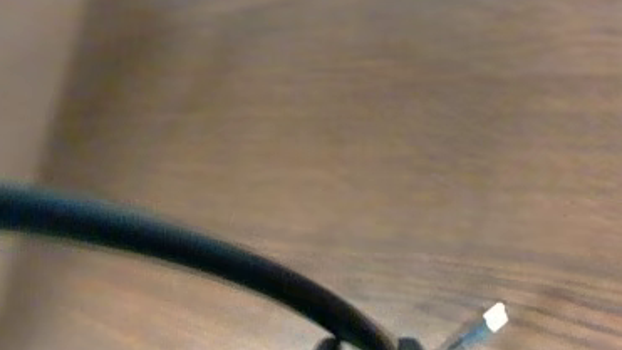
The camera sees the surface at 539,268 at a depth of 31.7 centimeters.
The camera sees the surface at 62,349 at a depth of 69.2 centimeters.
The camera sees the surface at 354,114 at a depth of 45.5 centimeters.
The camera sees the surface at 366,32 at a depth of 47.0 centimeters.
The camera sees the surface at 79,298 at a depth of 69.4 centimeters.
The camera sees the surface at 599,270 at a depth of 29.3 centimeters.
